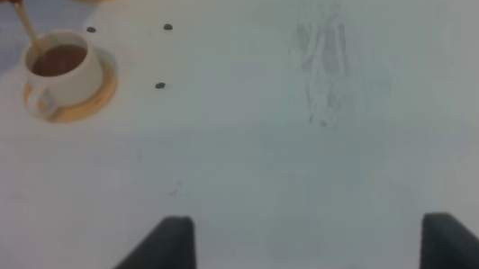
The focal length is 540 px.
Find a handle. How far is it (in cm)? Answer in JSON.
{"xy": [40, 103], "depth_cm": 41.6}
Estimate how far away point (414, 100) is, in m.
0.450
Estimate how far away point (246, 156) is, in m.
0.415
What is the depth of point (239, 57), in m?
0.482
